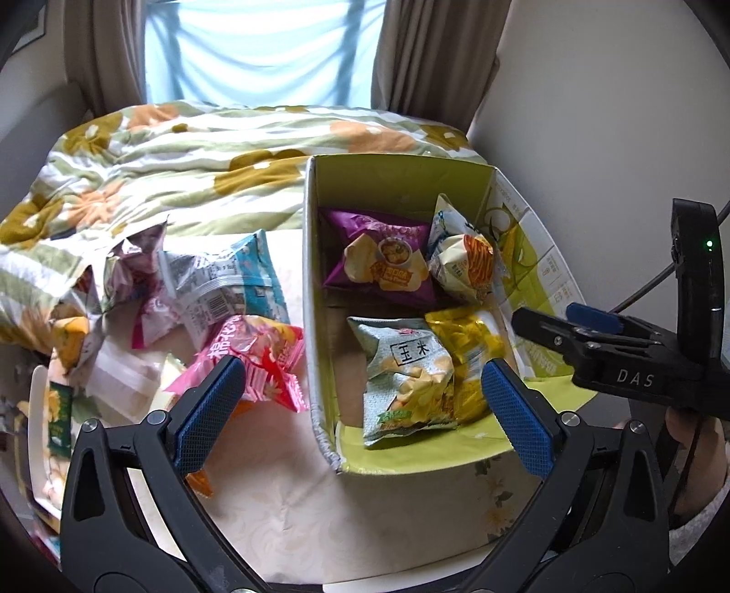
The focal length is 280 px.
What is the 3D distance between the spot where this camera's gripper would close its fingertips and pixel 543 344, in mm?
104

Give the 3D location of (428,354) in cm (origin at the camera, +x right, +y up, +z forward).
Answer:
(5.6, -6.6, 23.7)

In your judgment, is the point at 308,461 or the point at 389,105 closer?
the point at 308,461

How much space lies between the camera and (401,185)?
0.339m

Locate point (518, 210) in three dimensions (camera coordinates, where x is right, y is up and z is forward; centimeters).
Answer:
(19.4, 8.5, 30.8)

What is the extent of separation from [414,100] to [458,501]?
4.903 ft

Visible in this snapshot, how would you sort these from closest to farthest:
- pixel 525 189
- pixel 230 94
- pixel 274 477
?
pixel 274 477 < pixel 525 189 < pixel 230 94

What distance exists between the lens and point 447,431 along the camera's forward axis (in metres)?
0.226

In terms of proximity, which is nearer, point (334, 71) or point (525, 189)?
point (525, 189)

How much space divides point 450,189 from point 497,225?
0.081m

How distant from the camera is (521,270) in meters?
0.306

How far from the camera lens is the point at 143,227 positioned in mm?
570

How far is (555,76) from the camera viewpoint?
630 mm

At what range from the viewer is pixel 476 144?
47.75 inches

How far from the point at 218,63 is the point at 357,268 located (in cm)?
147.4

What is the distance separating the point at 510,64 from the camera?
837 mm

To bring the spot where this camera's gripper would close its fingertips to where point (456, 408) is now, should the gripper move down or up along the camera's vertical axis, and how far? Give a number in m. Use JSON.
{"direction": "down", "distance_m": 0.088}

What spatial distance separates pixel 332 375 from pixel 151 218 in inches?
27.07

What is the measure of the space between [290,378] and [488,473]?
233mm

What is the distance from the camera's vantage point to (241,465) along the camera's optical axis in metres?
0.205

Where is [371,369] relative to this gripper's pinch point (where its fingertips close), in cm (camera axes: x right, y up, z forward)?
(0.6, -3.8, 8.9)

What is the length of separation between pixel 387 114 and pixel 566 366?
1.216 m

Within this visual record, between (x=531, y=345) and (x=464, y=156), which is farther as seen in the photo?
(x=464, y=156)

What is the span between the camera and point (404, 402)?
199 millimetres

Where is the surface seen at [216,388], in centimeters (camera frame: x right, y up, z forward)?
(-5.2, -3.9, 8.4)

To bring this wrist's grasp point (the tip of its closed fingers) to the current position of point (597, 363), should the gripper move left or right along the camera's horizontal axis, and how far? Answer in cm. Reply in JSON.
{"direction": "right", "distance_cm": 10.9}

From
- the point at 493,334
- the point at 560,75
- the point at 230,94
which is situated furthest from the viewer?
the point at 230,94
